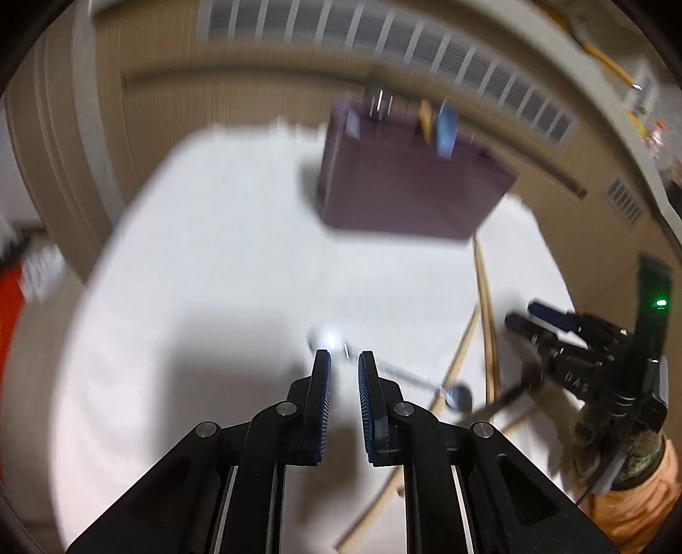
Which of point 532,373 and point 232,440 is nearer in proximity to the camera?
point 232,440

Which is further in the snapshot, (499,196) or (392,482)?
(499,196)

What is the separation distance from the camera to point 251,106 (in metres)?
0.274

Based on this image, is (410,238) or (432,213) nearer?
(432,213)

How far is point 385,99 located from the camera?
188 mm

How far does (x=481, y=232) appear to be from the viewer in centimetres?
30.5

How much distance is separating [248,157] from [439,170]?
0.228m

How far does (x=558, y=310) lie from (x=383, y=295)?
174 mm

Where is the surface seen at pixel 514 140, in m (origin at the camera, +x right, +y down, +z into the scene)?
(0.270, -0.232, 0.294)

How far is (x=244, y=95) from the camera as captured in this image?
25.9cm

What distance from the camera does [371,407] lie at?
0.076 m

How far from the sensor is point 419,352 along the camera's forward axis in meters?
0.190

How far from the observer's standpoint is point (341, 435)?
0.474ft

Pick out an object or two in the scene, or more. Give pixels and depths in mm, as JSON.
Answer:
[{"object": "pale wooden chopsticks", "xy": [486, 307], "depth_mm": 232}, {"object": "bench", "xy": [213, 256], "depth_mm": 195}]

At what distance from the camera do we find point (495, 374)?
19.3 cm

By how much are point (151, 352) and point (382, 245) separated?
0.216 m

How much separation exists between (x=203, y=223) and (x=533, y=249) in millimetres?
445

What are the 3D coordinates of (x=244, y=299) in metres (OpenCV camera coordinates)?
(-0.071, 0.008, 0.181)
